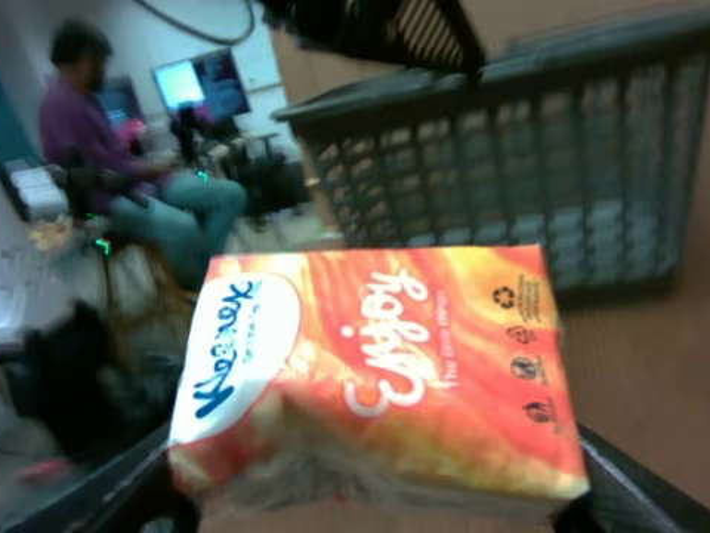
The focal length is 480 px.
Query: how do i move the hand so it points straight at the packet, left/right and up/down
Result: Left 0.0cm, then up 1.9cm
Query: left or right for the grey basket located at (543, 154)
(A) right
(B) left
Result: A
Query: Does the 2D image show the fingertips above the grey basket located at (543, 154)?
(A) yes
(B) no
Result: B
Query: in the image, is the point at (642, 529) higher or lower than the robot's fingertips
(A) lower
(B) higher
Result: A
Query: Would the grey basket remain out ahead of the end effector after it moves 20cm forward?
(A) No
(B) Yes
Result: B
